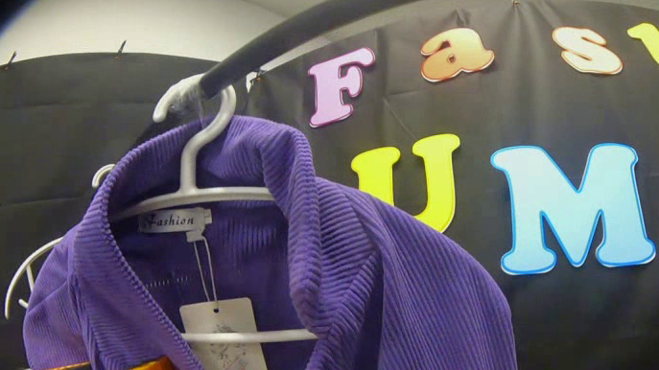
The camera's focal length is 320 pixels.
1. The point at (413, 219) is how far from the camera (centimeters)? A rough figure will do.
around 18 centimeters
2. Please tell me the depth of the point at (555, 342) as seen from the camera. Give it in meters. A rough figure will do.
around 0.42 meters
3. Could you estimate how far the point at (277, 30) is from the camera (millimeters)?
around 133 millimeters
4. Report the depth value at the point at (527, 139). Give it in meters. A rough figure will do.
around 0.61 meters
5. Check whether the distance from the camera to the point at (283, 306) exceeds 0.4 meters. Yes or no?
no
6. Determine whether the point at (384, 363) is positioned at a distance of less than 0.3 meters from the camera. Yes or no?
yes
